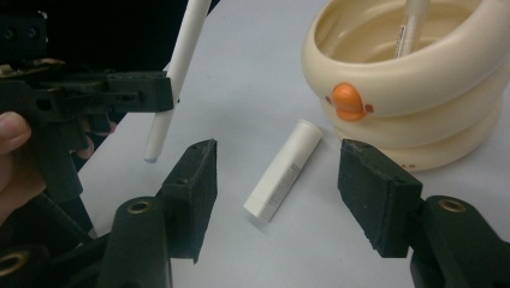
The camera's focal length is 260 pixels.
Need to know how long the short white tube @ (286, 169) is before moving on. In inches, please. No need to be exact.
Approximately 3 inches.

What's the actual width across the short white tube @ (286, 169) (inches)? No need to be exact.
Approximately 1 inch.

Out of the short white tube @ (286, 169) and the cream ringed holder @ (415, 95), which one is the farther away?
The short white tube.

